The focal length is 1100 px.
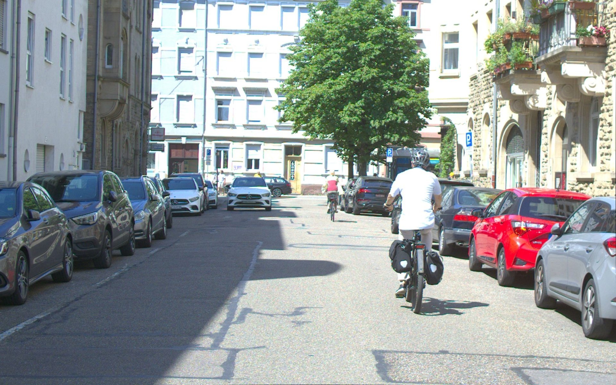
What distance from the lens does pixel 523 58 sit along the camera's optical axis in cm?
3073

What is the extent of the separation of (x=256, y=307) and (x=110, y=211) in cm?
590

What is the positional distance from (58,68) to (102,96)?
33.2ft

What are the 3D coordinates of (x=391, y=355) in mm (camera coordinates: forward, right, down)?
(9412, 736, 1422)

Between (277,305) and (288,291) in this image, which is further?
(288,291)

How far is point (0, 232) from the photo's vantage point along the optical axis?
41.2 ft

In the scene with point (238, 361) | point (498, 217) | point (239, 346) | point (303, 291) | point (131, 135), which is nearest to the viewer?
point (238, 361)

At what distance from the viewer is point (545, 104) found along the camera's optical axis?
3103 centimetres

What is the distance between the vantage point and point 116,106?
46.5m

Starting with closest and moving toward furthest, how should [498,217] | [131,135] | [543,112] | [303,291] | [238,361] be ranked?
1. [238,361]
2. [303,291]
3. [498,217]
4. [543,112]
5. [131,135]

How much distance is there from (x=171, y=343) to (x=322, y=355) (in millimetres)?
1452

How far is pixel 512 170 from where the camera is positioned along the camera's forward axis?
1470 inches

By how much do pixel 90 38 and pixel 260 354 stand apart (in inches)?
1315

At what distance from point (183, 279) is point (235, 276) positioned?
997 mm

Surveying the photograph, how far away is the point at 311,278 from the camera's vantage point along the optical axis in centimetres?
1622

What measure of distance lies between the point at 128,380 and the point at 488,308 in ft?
21.0

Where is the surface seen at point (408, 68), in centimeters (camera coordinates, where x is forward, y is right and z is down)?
(5499, 513, -599)

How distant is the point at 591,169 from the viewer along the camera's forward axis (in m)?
27.3

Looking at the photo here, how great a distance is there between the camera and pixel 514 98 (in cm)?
3300

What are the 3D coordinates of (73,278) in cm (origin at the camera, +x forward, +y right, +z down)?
(1527, -322, 123)

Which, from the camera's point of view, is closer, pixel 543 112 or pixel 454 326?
pixel 454 326

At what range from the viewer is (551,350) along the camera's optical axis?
10.1m

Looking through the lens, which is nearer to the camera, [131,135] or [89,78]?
[89,78]
